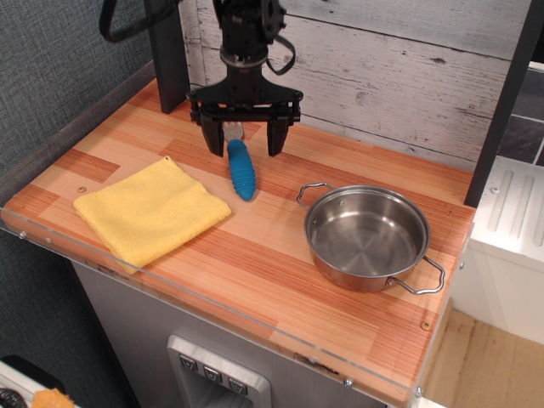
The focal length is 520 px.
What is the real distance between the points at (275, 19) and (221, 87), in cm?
8.5
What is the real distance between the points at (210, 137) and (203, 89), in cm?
4.4
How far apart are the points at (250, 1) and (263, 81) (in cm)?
10.8
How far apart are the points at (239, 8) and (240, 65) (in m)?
0.044
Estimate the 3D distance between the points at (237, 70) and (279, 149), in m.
0.097
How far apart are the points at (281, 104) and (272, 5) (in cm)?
9.8
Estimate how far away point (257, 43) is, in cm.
40.8
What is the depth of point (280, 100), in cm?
45.6
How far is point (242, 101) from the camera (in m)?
0.452
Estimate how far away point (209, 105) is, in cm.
46.5
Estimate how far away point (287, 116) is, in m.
0.465
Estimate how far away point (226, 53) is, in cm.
42.0
